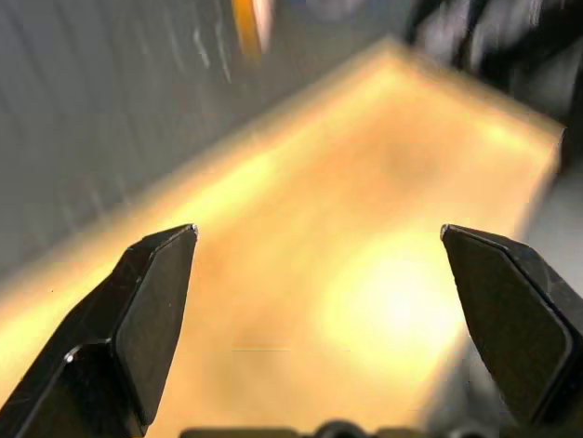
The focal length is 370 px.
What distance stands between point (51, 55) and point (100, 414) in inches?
9.50

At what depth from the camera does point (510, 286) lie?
7.6cm

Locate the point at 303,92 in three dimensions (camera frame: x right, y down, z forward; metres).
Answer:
(0.015, -0.165, 0.475)

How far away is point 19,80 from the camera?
0.717ft

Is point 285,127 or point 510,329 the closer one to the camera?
point 510,329

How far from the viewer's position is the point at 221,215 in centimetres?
35.2

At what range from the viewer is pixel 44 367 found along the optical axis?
5.6 cm

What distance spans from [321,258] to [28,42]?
25.8 centimetres

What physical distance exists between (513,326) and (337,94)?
0.470m

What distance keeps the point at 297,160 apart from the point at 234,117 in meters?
0.082

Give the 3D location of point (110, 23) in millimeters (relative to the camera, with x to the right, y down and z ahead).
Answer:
(-121, -131, 241)

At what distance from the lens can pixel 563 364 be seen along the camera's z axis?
6.1 cm

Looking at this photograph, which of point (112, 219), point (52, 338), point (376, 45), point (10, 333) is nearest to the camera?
point (52, 338)

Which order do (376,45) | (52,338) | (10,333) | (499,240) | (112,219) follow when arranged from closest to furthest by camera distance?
1. (52,338)
2. (499,240)
3. (10,333)
4. (112,219)
5. (376,45)

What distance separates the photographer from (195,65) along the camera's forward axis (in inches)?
12.41

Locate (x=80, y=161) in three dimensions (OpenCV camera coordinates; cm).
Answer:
(-16.3, -4.5, 28.0)

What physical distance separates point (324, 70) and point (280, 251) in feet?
0.929

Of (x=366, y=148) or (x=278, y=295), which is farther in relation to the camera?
(x=366, y=148)

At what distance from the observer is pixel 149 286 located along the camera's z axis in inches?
2.85

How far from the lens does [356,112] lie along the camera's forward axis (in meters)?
0.478

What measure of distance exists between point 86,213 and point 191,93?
139mm

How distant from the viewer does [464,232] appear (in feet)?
0.323

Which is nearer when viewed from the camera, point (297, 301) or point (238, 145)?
point (297, 301)
